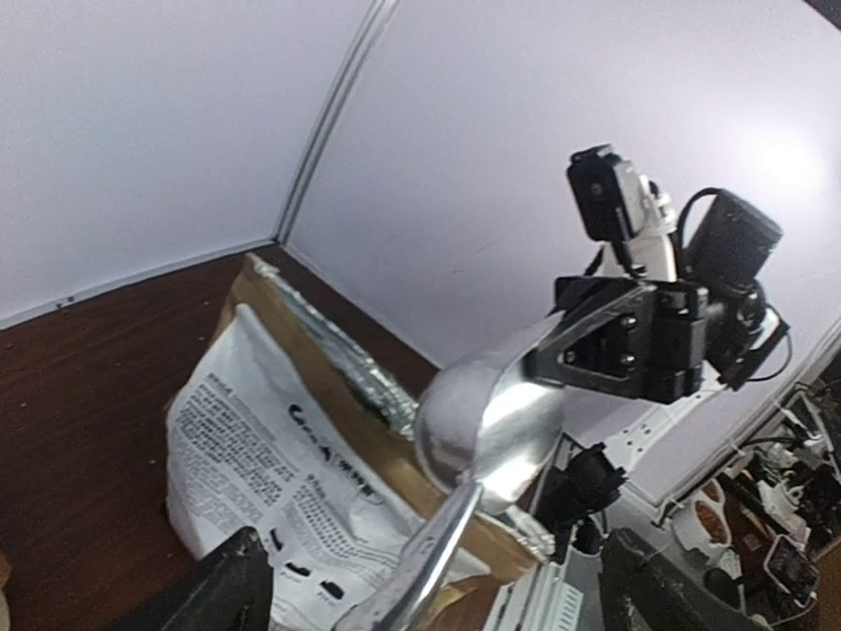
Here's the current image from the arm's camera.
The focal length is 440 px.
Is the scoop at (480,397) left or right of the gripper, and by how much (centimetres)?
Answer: Right by 1.3 centimetres
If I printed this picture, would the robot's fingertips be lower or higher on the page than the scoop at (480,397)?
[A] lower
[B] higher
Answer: A
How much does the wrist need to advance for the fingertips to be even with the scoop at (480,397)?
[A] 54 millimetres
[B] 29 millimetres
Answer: A
